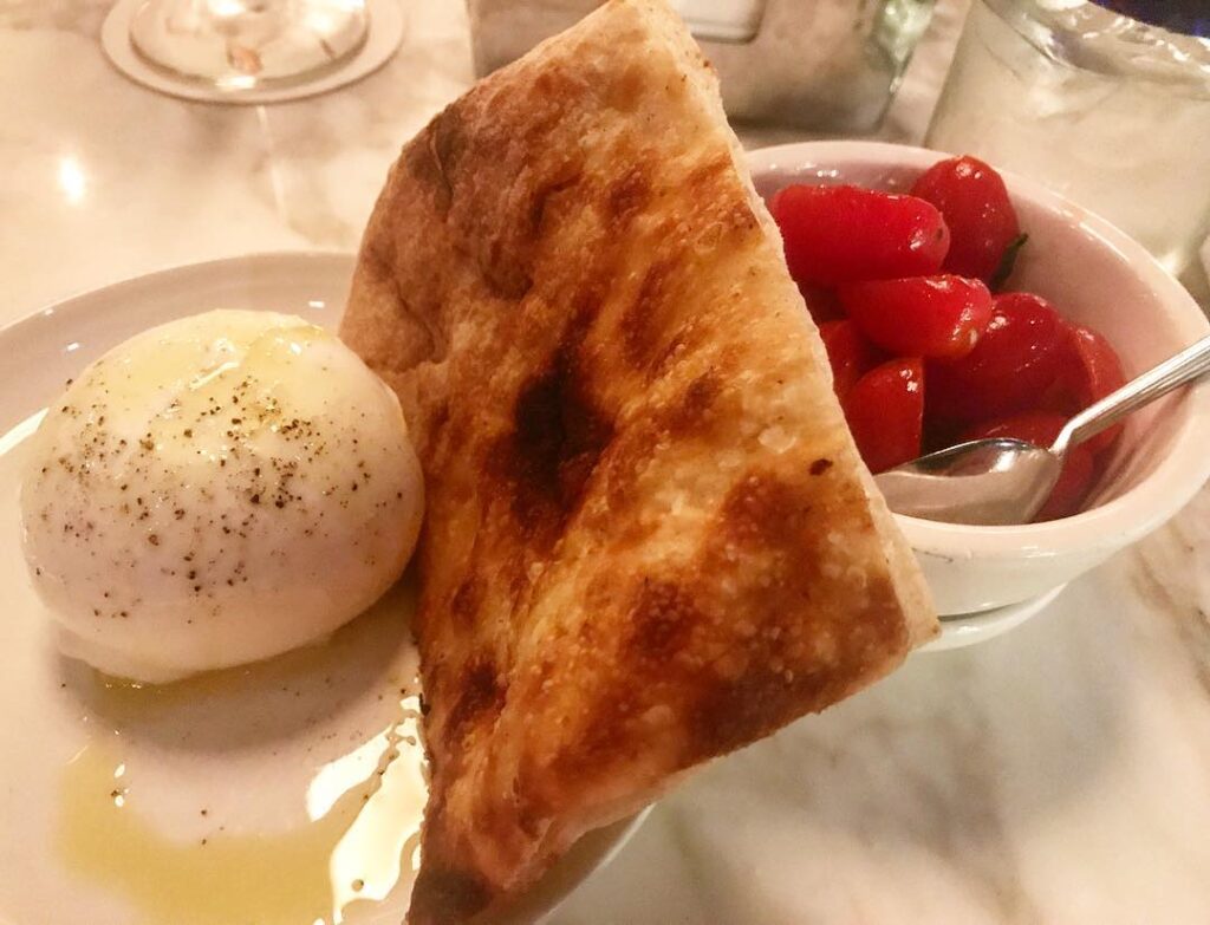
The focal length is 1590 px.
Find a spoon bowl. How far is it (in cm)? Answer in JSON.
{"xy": [974, 482], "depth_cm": 27.0}
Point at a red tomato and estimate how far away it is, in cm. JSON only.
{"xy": [857, 234], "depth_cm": 28.5}
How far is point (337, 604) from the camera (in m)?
0.275
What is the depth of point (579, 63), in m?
0.259
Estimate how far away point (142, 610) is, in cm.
26.5
